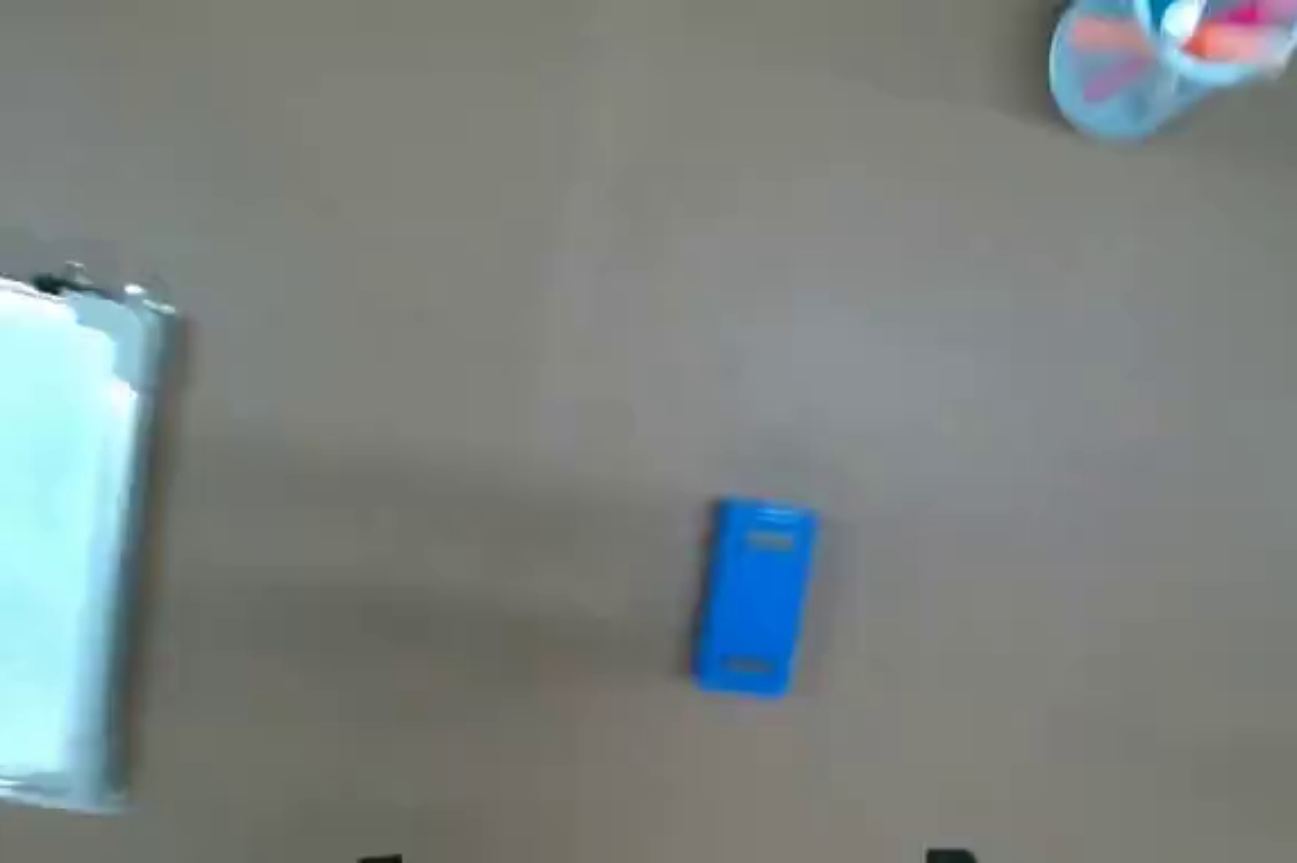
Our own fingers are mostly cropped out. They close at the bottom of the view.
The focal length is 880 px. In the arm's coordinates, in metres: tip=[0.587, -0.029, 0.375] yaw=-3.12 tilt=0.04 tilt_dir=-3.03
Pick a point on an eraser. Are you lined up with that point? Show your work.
Eraser: at (752, 593)
Going straight down, the gripper lands at: (683, 572)
Offset right in the picture ≈ 0.039 m
Offset up in the picture ≈ -0.008 m
Picture right, in the arm's axes = (cos(yaw), sin(yaw)) = (cos(-3.12), sin(-3.12)) = (-1.000, -0.022)
Picture up, in the arm's axes = (-sin(yaw), cos(yaw)) = (0.022, -1.000)
Move = offset right × picture right + offset up × picture up = 0.039 × (-1.000, -0.022) + (-0.008) × (0.022, -1.000) = (-0.039, 0.007) m
New position = tip + move = (0.587, -0.029) + (-0.039, 0.007) = (0.548, -0.022) m
Length of the move = √((-0.039)² + 0.007²) = 0.040 m
Lined up (within 0.02 m)? 0.040 ≥ 0.02, so no
